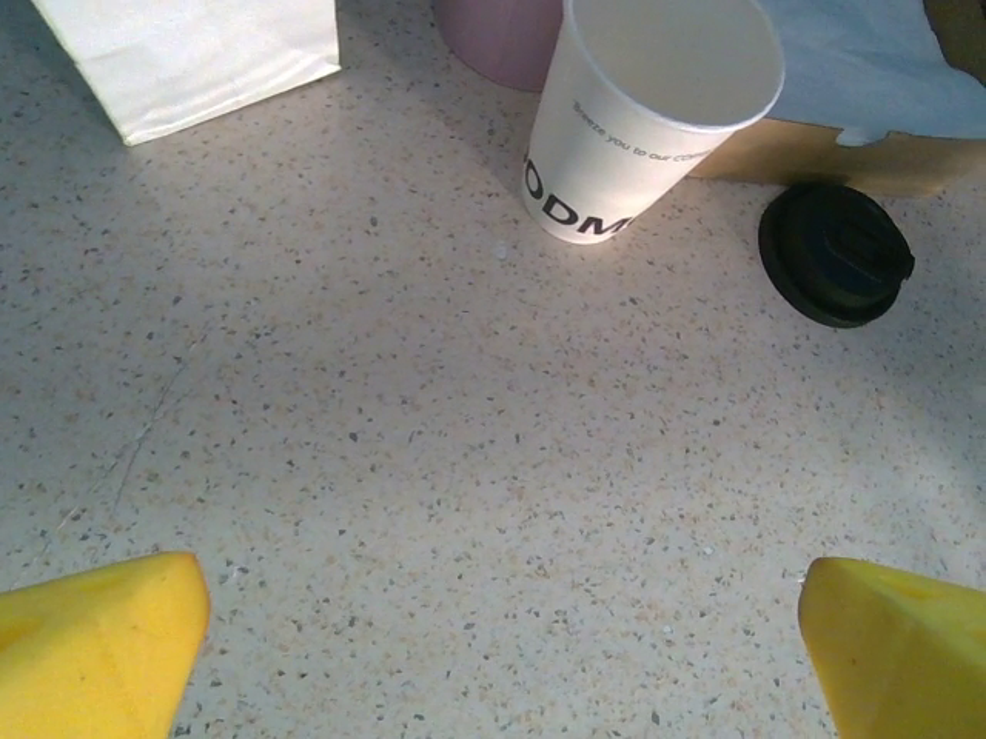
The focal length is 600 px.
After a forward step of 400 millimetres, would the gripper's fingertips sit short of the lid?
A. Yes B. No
B. No
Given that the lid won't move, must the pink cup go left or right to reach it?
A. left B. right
B. right
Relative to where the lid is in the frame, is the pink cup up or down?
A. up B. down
A. up
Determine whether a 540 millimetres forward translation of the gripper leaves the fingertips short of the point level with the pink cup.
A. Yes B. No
B. No
